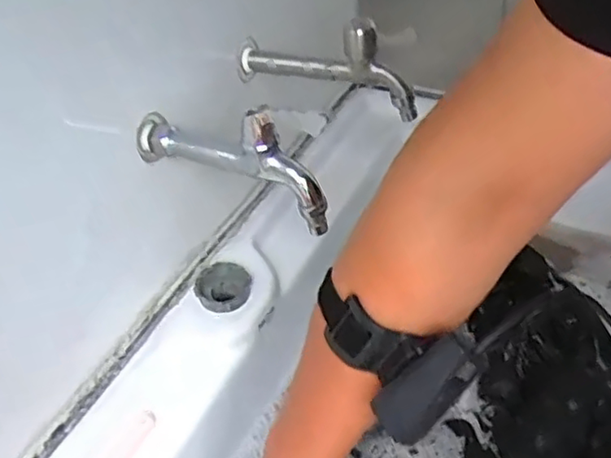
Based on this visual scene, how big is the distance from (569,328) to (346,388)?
0.38 m

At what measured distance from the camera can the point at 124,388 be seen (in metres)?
0.54

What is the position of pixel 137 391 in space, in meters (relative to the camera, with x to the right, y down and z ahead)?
(-0.145, 0.141, 0.540)

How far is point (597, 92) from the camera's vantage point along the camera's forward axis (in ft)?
1.01

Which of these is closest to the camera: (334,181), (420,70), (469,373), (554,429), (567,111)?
(567,111)

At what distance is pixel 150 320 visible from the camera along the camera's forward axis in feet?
1.91

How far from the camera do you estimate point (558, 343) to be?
660 millimetres

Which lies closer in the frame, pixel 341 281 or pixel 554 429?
pixel 341 281

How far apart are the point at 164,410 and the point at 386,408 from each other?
25.4 centimetres

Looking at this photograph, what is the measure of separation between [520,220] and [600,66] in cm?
8.8

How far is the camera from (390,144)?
81.5 cm

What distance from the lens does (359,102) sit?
2.814 ft

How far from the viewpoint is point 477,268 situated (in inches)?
14.09

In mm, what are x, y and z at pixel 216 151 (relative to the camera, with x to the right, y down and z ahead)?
(-70, -60, 510)

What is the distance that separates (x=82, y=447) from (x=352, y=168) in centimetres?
44.5

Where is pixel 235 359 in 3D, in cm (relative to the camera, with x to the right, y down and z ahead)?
(-6.5, 12.1, 58.0)

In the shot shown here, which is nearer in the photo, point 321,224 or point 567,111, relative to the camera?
point 567,111

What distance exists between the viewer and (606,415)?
21.33 inches

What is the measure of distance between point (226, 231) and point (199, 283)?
0.272 feet

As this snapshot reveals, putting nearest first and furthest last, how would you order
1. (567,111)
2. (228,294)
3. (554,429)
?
(567,111) < (554,429) < (228,294)

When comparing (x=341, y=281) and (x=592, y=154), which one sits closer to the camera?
(x=592, y=154)

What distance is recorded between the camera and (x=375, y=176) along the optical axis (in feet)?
2.58

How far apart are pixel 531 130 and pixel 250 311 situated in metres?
0.34
